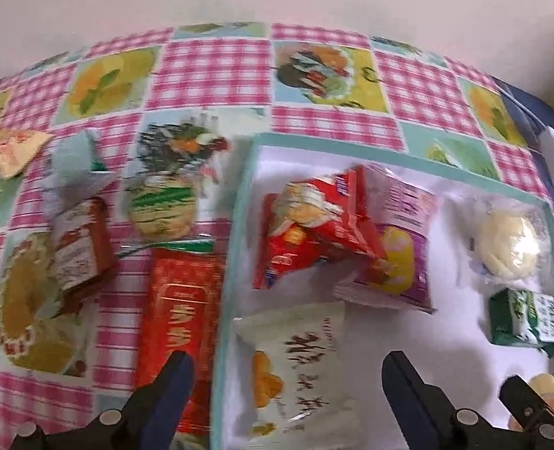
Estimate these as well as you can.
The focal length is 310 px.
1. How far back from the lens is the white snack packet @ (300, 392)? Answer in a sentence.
I'd estimate 150 mm.
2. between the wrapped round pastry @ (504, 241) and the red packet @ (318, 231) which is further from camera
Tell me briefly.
The wrapped round pastry.
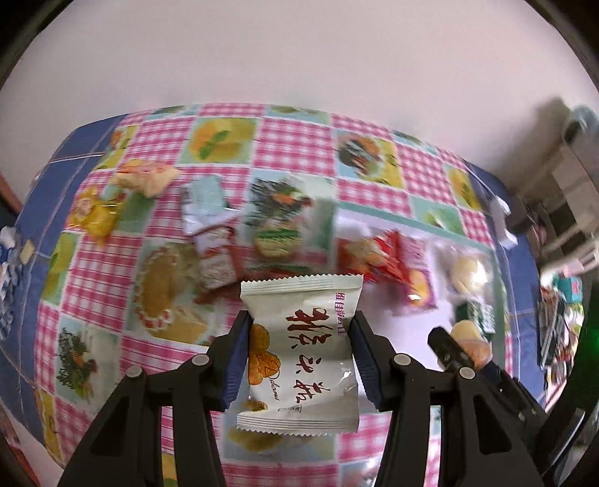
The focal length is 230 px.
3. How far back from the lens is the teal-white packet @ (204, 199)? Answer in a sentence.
I'd estimate 246 mm.
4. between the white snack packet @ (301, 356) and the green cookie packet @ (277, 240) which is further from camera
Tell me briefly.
The green cookie packet.
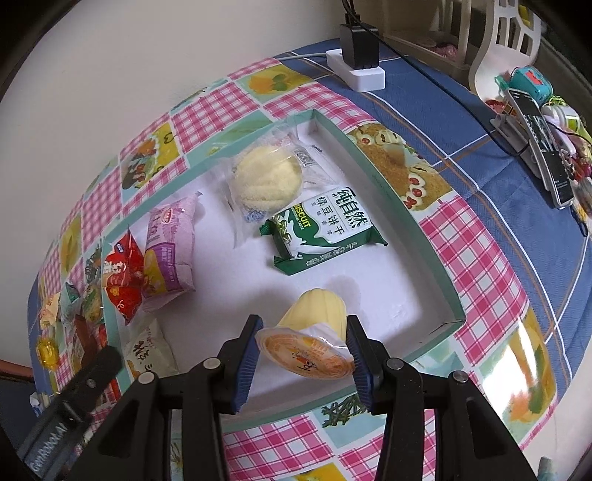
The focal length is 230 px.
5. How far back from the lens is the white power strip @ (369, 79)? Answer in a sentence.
I'd estimate 219 mm.
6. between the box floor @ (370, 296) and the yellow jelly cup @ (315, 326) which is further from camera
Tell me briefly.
The box floor.
